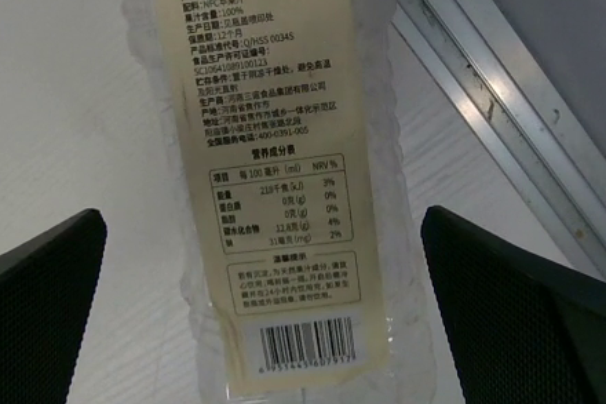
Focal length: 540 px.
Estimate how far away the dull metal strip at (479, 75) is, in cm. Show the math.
True span ≈ 3.6 cm
Opposite edges: (449, 97), (524, 44)
Span in pixels = sqrt((524 - 449)^2 + (97 - 44)^2) = 92 px
Depth = focal length * true span / span in pixels = 540 * 3.6 / 92 = 21.1 cm
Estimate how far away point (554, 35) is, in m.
0.215
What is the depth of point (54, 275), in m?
0.113
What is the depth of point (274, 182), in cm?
14.8
